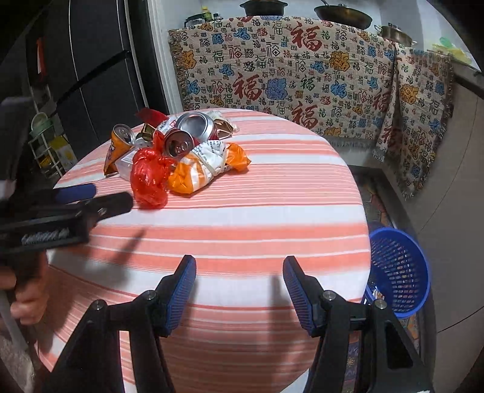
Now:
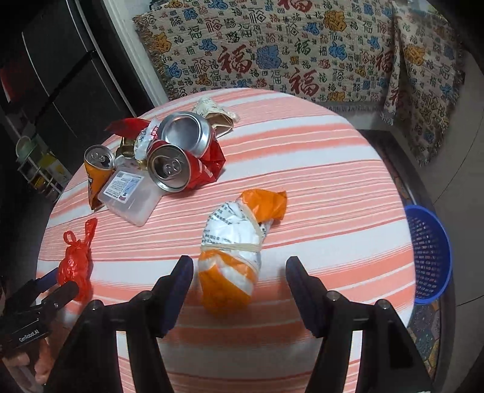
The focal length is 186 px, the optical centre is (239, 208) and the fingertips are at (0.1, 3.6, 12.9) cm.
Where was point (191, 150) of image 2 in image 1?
[197, 138]
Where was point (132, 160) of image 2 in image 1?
[148, 143]
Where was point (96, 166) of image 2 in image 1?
[120, 138]
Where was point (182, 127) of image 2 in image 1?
[193, 123]
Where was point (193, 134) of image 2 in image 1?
[201, 128]
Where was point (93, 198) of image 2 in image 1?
[109, 165]
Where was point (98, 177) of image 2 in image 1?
[119, 148]
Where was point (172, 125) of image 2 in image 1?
[186, 120]
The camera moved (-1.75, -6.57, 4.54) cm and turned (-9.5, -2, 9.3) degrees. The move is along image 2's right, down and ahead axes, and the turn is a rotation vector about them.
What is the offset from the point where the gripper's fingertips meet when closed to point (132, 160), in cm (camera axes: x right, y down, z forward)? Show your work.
Match in image 1: (148, 143)
Lens distortion: noticeable, but triangulation still works here
Corrected for the turn = (148, 143) rotated by (9.5, 2, -9.3) degrees = (138, 124)
Disparity in y = 124 - 160 = -36 px
Pixels from centre = 124 - 208 = -84 px
Depth = (focal length * move down - pixels from centre * move ahead) / disparity = (186 * (-6.57) - (-84) * 4.54) / (-36) = (-1222.02 - (-381.36)) / (-36) = -840.66 / (-36) = 23.4 cm
Right of the camera ≈ -15.7 cm
Down from the camera ≈ -6.9 cm
From the fingertips = (right, down, depth) - fingertips = (-15.7, -6.9, 23.4) - (0.1, 3.6, 12.9) = (-15.8, -10.5, 10.5) cm
Would the fingertips close on that exact spot? no
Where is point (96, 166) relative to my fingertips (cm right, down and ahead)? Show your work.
Match in image 1: (120, 138)
Lens distortion: too large to triangulate
Depth by eye ≈ 18.6 cm
Right of the camera ≈ -18.8 cm
Down from the camera ≈ -5.5 cm
From the fingertips = (right, down, depth) - fingertips = (-18.8, -5.5, 18.6) - (0.1, 3.6, 12.9) = (-18.9, -9.1, 5.7) cm
Would the fingertips close on that exact spot? no
